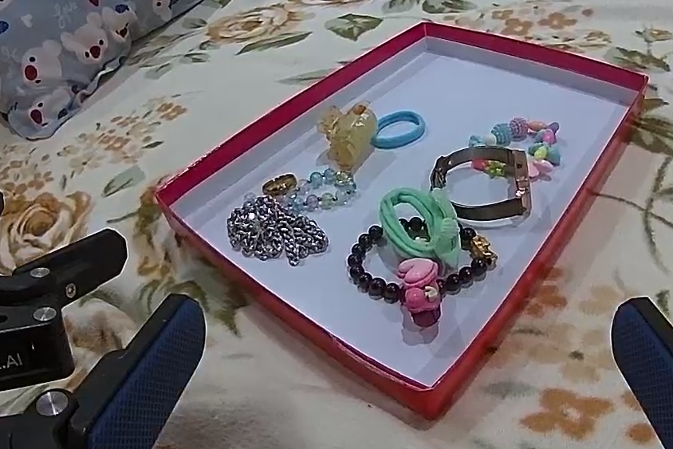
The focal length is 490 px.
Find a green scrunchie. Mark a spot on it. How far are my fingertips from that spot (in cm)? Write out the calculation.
Where the fingertips would meet: at (408, 291), depth ≈ 12.9 cm
Green scrunchie: at (432, 205), depth ≈ 25.5 cm
Ahead = object depth - fingertip depth = 25.5 - 12.9 = 12.6 cm
Right of the fingertips ≈ 1.4 cm
Down from the fingertips ≈ -1.1 cm
Straight-line distance = √(ahead² + right² + down²) = √(12.6² + 1.4² + (-1.1)²) = 12.7 cm
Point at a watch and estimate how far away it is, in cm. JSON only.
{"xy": [512, 158], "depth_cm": 29.3}
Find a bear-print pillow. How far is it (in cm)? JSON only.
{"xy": [37, 21], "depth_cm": 49.3}
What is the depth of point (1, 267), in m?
0.32
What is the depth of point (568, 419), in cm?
16.1
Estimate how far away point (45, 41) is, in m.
0.50
